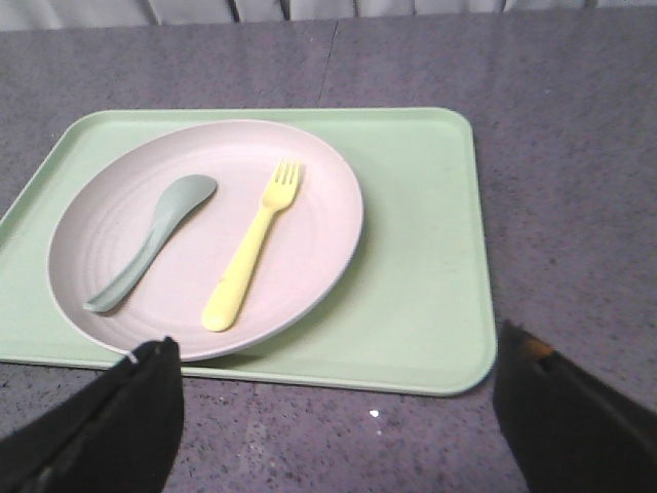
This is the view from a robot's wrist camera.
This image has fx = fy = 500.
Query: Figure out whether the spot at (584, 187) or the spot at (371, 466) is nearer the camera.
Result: spot at (371, 466)
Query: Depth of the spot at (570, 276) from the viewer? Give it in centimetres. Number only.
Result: 33.6
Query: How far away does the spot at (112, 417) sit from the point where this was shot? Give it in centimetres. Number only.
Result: 8.5
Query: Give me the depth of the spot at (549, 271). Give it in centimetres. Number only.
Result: 34.0
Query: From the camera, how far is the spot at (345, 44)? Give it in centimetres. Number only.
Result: 57.1
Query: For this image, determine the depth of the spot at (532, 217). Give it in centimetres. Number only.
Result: 37.3
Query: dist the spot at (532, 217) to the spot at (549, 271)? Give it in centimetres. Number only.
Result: 5.0
